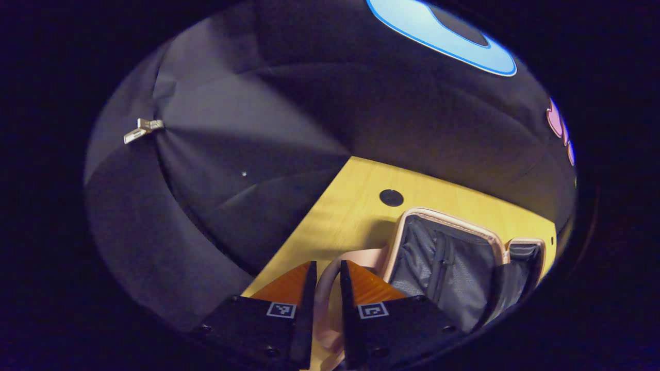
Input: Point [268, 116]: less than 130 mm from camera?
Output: Nope
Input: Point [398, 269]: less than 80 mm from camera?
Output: Nope
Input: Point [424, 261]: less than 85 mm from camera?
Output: Nope
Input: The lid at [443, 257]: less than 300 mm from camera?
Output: Yep
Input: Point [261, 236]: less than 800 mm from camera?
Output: Yep
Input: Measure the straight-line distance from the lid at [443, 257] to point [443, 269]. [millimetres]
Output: 21
